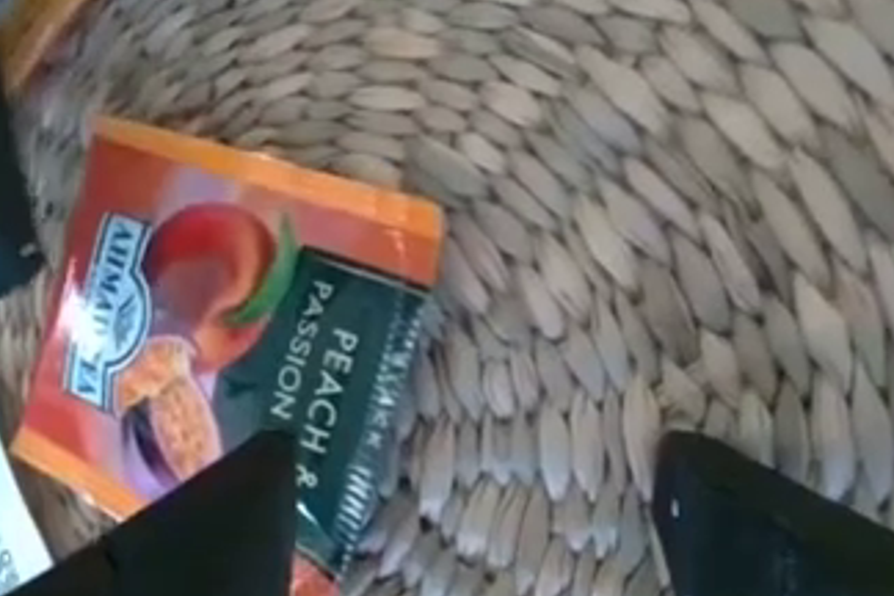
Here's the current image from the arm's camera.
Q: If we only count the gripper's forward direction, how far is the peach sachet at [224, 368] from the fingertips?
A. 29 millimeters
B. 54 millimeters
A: A. 29 millimeters
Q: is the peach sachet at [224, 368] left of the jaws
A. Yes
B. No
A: A. Yes
